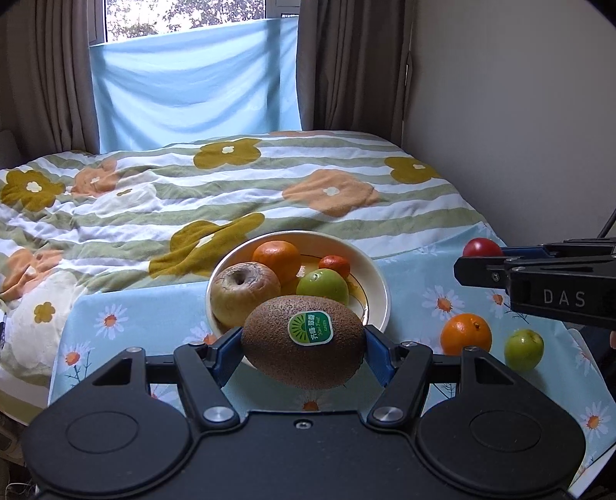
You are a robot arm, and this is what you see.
- range to the bowl @ x=375, y=287 (millimeters): 327
- width (the kiwi @ x=303, y=342) (millimeters): 58
- the kiwi @ x=303, y=342 vs the cloth @ x=419, y=277 nearer camera: kiwi
